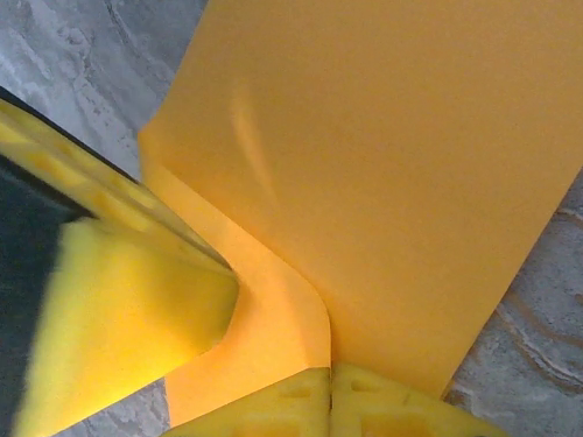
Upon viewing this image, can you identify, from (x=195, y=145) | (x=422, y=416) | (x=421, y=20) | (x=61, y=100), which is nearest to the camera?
(x=422, y=416)

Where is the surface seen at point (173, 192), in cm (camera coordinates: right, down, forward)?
(-3.0, -0.7, 12.1)

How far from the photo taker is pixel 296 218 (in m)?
0.10

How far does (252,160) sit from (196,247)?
1.10 inches

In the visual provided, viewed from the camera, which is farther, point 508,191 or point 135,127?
point 135,127

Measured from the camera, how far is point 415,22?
0.09 meters

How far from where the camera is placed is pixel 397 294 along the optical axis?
9.0cm

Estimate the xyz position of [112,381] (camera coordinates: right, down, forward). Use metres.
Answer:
(-0.029, 0.026, 0.075)

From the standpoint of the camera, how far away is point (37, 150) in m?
0.08

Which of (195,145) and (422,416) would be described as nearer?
(422,416)

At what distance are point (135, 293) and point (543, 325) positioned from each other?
69mm

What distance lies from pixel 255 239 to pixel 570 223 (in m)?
0.07

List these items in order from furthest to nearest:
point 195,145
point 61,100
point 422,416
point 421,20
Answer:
1. point 61,100
2. point 195,145
3. point 421,20
4. point 422,416

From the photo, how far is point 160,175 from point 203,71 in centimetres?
2.9

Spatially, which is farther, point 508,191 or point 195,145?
point 195,145

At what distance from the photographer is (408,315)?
89 millimetres

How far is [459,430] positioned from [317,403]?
0.02 meters

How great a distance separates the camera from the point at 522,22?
79 mm

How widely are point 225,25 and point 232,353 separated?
0.08m

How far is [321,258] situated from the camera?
99mm

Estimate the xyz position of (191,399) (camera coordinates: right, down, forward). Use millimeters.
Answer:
(-24, 44, 113)

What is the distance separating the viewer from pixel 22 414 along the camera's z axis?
0.222 feet

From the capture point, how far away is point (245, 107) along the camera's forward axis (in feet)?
0.37
